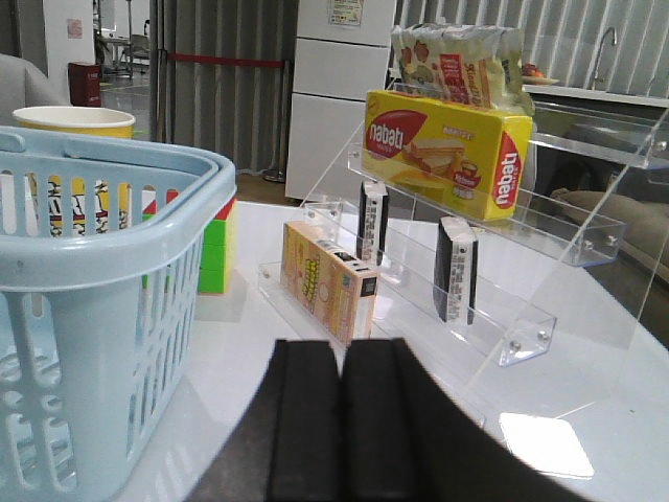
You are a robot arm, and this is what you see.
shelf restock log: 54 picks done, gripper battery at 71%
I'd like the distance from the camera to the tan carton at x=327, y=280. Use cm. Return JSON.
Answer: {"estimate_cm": 50}
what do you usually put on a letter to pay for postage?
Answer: a stamp
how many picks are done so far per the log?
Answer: 54 picks are done so far.
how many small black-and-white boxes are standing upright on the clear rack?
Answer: There are two small black-and-white boxes standing upright.
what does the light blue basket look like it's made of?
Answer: It looks like it's made of plastic.
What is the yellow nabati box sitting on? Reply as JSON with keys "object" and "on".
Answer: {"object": "yellow nabati box", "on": "clear shelf"}
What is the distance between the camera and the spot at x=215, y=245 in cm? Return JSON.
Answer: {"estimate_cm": 56}
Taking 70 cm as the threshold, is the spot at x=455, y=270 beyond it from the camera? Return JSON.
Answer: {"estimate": false}
